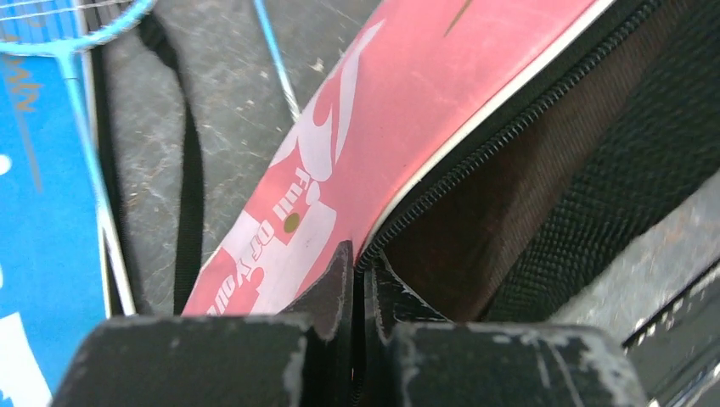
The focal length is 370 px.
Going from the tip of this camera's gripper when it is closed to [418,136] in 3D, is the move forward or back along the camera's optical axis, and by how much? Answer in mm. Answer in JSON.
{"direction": "back", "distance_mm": 27}

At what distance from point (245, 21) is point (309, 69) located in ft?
0.222

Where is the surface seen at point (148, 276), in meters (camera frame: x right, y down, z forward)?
(-0.172, 0.057, 0.288)

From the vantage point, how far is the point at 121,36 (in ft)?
0.976

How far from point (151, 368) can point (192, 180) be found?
0.963 feet

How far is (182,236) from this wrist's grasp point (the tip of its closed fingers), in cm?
20.3

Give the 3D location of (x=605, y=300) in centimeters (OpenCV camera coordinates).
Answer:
(20.9, 8.4, 31.7)

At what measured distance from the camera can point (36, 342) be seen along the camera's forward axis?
10.52 inches

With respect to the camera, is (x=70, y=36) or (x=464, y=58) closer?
(x=464, y=58)

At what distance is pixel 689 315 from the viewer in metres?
0.320

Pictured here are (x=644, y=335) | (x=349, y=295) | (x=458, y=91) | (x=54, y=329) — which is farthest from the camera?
(x=644, y=335)

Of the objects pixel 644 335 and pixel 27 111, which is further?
pixel 644 335

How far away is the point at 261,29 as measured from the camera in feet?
1.013

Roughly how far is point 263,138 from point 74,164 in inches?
5.62

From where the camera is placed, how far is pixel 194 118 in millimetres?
299

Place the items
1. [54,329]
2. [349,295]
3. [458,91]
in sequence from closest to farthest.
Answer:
[349,295]
[458,91]
[54,329]

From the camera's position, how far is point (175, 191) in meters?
0.294

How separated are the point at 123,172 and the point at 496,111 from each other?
0.299 metres

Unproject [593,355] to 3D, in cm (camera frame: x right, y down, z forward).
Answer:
(2.0, 1.3, 3.2)

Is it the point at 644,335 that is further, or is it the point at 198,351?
the point at 644,335

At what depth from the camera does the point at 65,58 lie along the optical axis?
0.280m

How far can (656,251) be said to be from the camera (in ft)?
1.062

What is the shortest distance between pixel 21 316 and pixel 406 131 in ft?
1.053

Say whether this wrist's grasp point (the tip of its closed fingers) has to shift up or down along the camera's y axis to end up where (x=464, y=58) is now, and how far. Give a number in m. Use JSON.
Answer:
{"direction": "up", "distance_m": 0.066}

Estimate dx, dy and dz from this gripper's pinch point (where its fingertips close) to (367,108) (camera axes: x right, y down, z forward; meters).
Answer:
(0.003, -0.059, 0.002)

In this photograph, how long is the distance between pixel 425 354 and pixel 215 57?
0.331 metres

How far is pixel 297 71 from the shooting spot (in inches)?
12.16
